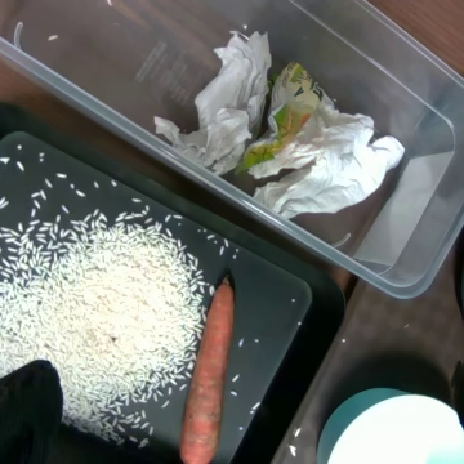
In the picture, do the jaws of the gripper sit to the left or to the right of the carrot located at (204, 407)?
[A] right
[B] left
A
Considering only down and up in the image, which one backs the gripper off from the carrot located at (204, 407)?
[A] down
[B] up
B
